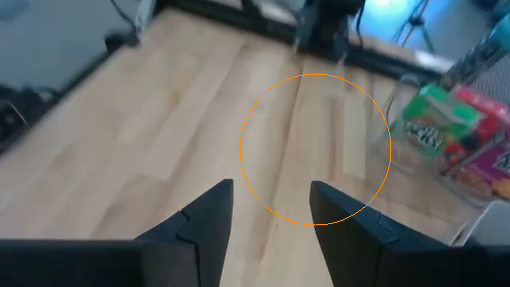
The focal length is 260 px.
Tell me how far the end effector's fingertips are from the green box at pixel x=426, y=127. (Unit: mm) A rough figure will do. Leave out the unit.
329
